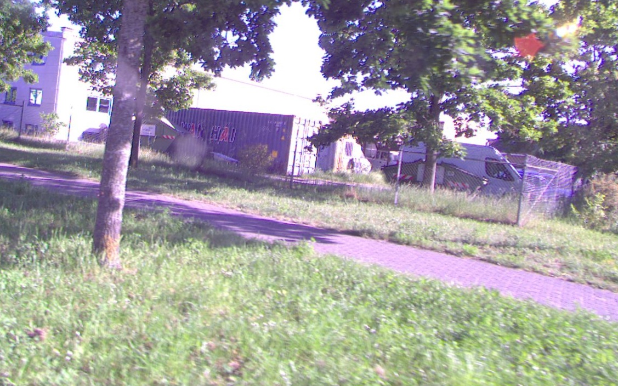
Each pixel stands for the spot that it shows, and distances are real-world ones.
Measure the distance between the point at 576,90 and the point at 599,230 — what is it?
6053 mm

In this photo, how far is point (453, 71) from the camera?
168 inches

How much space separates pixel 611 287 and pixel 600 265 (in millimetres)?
1075

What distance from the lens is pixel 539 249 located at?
9669 mm

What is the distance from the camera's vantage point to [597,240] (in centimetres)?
1296

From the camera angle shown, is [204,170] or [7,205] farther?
[204,170]

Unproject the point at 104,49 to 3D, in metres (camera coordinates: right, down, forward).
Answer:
(-6.37, -4.30, 16.04)

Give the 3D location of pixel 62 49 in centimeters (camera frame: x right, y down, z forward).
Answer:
(-1608, -896, 3338)

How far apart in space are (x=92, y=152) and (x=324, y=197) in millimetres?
10468

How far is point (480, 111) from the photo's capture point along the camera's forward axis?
45.1 ft

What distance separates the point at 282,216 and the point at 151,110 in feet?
43.3

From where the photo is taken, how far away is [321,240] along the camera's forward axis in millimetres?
8157

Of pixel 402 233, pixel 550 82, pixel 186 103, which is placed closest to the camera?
pixel 402 233

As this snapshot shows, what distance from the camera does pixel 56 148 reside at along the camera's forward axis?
68.6 feet

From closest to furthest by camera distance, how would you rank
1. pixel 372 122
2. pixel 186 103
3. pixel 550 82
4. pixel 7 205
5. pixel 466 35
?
1. pixel 466 35
2. pixel 7 205
3. pixel 372 122
4. pixel 550 82
5. pixel 186 103

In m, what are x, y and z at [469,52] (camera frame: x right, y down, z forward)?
(1.17, -1.00, 4.07)

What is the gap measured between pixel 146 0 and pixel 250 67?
2.36m

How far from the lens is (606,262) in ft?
29.1

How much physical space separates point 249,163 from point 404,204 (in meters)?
6.76

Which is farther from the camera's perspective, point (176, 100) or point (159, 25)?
point (176, 100)

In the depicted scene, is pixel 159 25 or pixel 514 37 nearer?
pixel 514 37

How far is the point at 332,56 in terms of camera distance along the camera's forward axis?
15424 millimetres

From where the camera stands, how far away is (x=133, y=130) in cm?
501
